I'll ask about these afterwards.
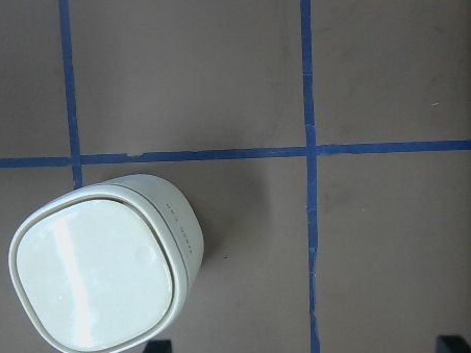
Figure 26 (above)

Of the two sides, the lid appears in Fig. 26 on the left.
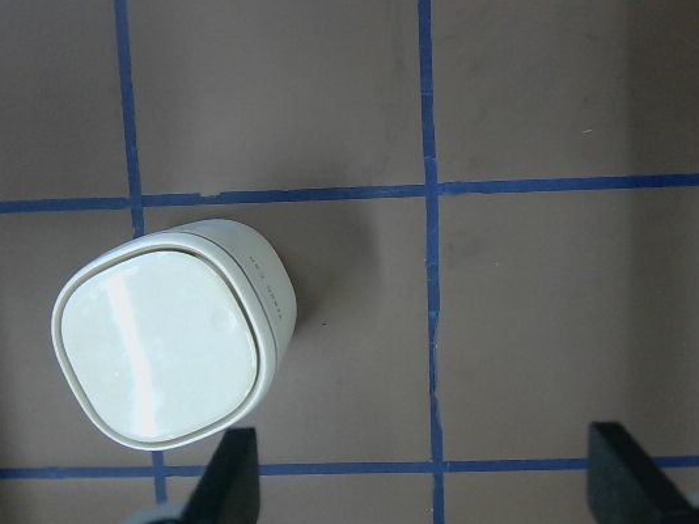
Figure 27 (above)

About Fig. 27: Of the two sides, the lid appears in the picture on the left.
